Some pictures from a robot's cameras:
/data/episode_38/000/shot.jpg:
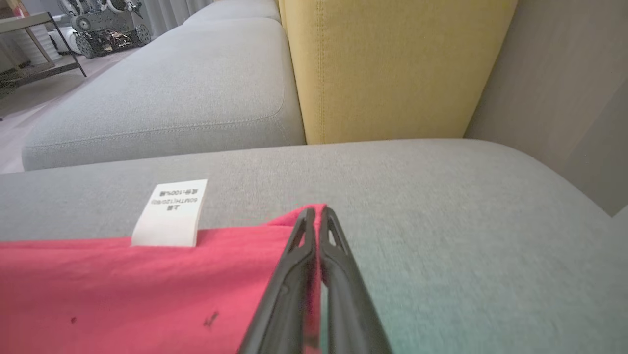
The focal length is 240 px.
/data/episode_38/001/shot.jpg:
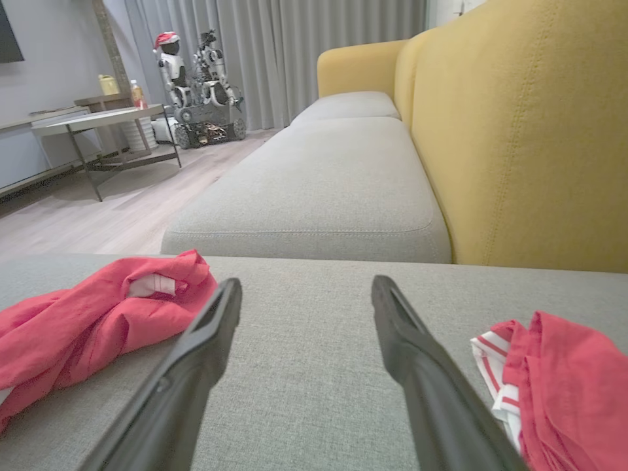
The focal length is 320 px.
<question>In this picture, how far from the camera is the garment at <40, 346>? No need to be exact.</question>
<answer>About 212 mm</answer>
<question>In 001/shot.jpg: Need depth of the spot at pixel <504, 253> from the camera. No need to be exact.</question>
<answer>About 479 mm</answer>
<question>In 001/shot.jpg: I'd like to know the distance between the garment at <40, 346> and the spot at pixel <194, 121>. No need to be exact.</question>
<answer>About 3385 mm</answer>
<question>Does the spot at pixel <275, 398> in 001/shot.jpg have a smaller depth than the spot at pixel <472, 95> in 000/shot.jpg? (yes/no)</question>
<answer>Yes</answer>
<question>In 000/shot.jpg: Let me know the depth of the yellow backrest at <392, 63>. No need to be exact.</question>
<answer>About 348 mm</answer>
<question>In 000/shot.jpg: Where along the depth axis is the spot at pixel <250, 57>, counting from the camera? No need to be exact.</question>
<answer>About 645 mm</answer>
